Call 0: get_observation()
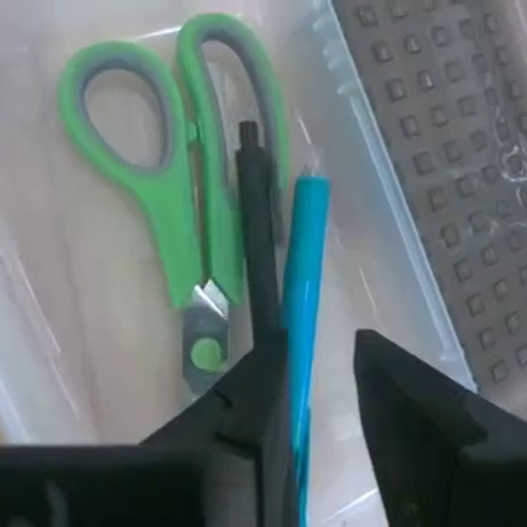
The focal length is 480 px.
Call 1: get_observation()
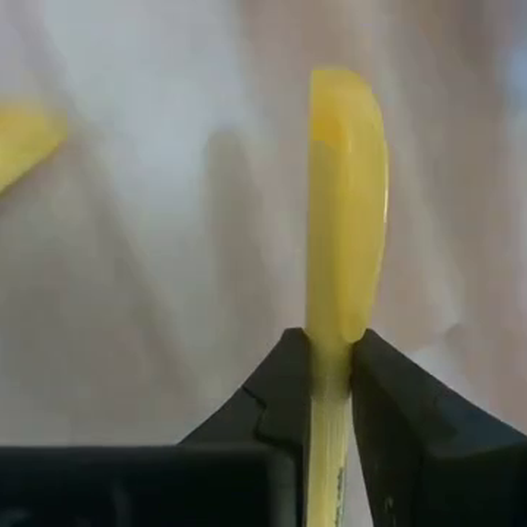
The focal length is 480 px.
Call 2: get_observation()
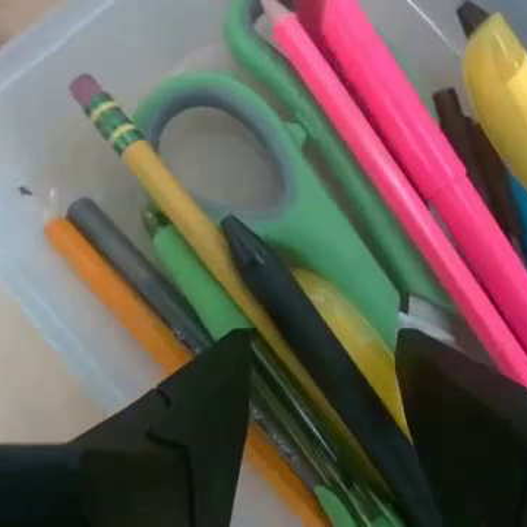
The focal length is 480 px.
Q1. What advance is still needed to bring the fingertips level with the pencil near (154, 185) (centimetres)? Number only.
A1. 1.3

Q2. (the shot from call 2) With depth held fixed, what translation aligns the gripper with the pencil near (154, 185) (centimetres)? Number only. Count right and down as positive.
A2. -3.9, -3.5

